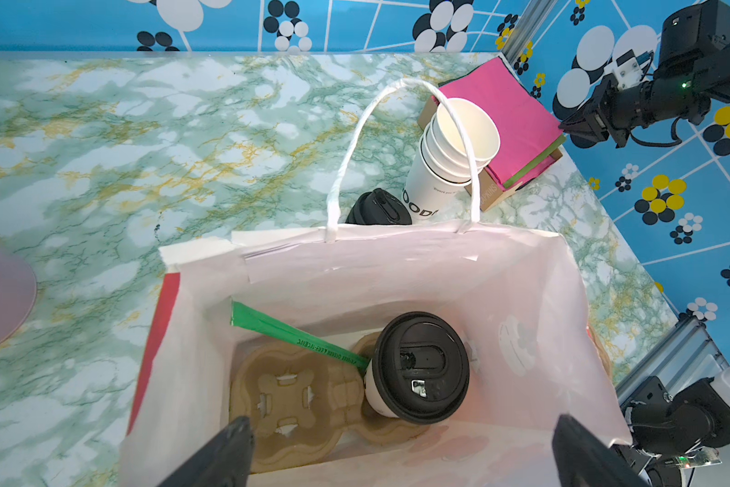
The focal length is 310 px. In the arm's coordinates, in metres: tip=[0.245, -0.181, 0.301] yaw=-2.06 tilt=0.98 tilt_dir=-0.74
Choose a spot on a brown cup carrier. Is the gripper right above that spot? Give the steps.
Brown cup carrier: pixel (298, 392)
Spot straight below the gripper: (308, 425)
Gap right in the image ≈ -0.014 m
Gap up in the image ≈ 0.031 m
Image right, in the arm's axes = (cos(yaw), sin(yaw)) = (cos(-2.06), sin(-2.06)) = (-0.470, -0.883)
Image up, in the arm's axes = (-sin(yaw), cos(yaw)) = (0.883, -0.470)
Move = gap right · image right + gap up · image up = -0.014 · (-0.470, -0.883) + 0.031 · (0.883, -0.470) = (0.034, -0.002) m
New position = tip + move = (0.245, -0.181) + (0.034, -0.002) = (0.279, -0.183) m
Length of the move = √(0.034² + (-0.002)²) = 0.034 m
Lined up (within 0.02 m)? 0.034 ≥ 0.02, so no
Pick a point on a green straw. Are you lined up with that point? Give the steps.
Green straw: pixel (250, 319)
Spot straight below the gripper: (308, 425)
Gap right in the image ≈ -0.059 m
Gap up in the image ≈ 0.056 m
Image right, in the arm's axes = (cos(yaw), sin(yaw)) = (cos(-2.06), sin(-2.06)) = (-0.470, -0.883)
Image up, in the arm's axes = (-sin(yaw), cos(yaw)) = (0.883, -0.470)
Move = gap right · image right + gap up · image up = -0.059 · (-0.470, -0.883) + 0.056 · (0.883, -0.470) = (0.077, 0.026) m
New position = tip + move = (0.245, -0.181) + (0.077, 0.026) = (0.322, -0.155) m
Length of the move = √(0.077² + 0.026²) = 0.081 m
Lined up (within 0.02 m)? 0.081 ≥ 0.02, so no
